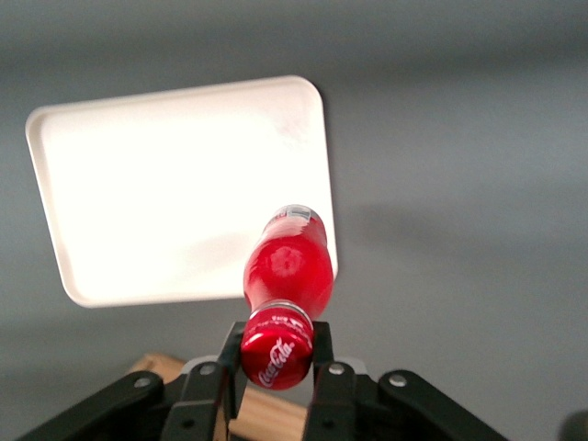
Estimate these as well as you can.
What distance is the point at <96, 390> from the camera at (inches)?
About 20.3 inches.
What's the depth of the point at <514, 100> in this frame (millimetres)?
406 millimetres.
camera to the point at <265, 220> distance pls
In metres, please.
Somewhere near 0.448 metres.
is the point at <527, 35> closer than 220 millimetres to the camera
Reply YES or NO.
NO
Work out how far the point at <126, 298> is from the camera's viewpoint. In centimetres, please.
Roughly 48.2 centimetres from the viewpoint.
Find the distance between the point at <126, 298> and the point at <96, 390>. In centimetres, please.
approx 16.0 centimetres
